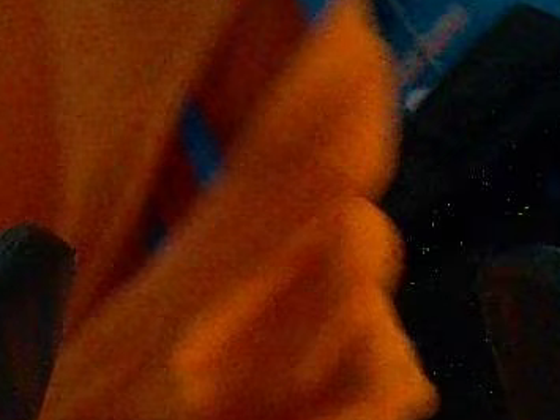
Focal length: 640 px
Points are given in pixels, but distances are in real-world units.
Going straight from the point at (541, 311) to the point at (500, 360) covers 16 millimetres.
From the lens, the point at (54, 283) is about 91 millimetres away.
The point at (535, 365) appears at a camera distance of 91 millimetres.
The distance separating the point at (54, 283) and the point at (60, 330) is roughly 10 millimetres.
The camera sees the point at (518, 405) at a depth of 96 millimetres.
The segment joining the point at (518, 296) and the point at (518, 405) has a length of 16 millimetres.
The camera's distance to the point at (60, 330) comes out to 97 millimetres.
